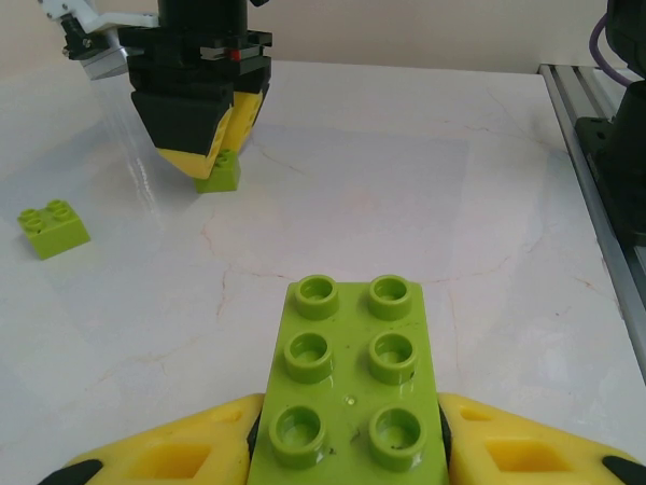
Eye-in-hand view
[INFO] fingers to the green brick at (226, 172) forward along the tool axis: 0.254m
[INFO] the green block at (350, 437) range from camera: 0.069m
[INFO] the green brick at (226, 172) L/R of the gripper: left
